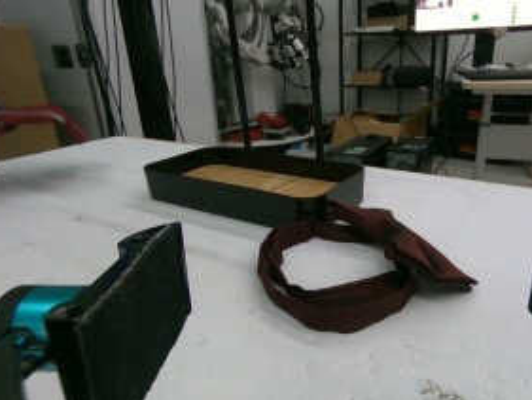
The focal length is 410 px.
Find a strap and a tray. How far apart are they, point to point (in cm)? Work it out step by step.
Strap: at (339, 308), depth ~ 20.4 cm
Tray: at (247, 192), depth ~ 32.5 cm
Offset across the image ~ 9.4 cm
Depth offset = 32.5 - 20.4 = 12.1 cm
Total distance = sqrt(offset across the image**2 + depth offset**2) = sqrt(9.4**2 + 12.1**2) = 15.3 cm
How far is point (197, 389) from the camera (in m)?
0.176
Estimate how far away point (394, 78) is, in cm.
289.5
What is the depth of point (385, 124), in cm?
253.2
